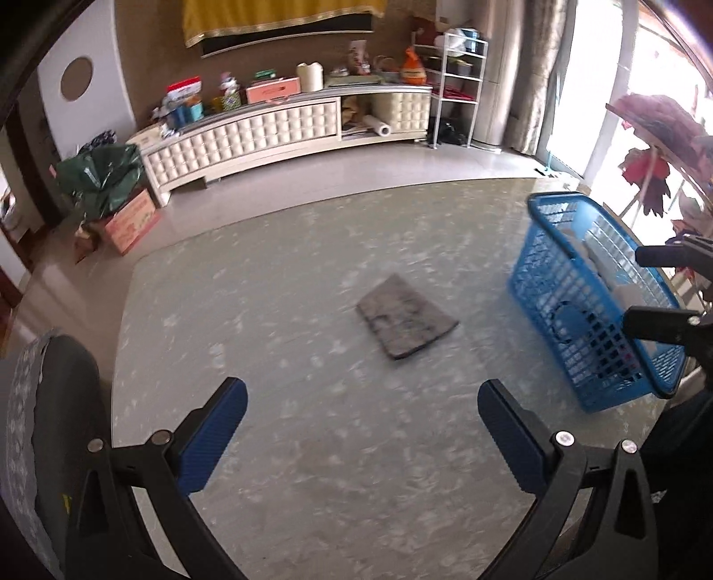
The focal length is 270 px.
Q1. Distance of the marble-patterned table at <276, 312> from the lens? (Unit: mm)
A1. 309 millimetres

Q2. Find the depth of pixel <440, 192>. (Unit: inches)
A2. 18.3 inches

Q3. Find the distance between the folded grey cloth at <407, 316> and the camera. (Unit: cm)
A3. 29.3 centimetres

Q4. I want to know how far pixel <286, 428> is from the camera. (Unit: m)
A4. 0.232 metres

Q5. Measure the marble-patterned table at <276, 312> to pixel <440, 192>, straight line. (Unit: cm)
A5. 36.0 centimetres

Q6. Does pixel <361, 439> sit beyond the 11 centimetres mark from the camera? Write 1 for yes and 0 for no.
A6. 1

